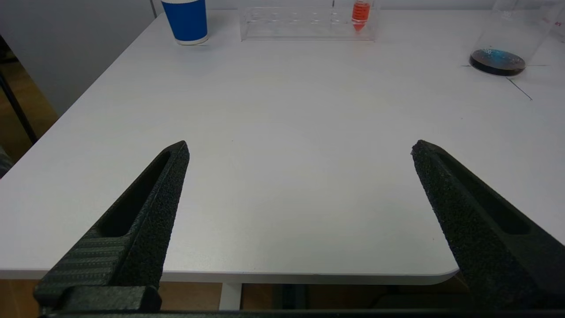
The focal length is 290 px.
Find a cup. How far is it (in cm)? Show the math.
Position in the image: (187, 20)
Edge pixels: (168, 22), (207, 22)
Apparent size = 207 - 168 = 39 px
Real size ≈ 6.4 cm
Depth = focal length · real size / apparent size = 290 · 6.4 / 39 = 47.6 cm
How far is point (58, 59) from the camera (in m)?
0.77
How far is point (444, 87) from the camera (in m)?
0.40
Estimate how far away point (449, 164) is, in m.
0.10
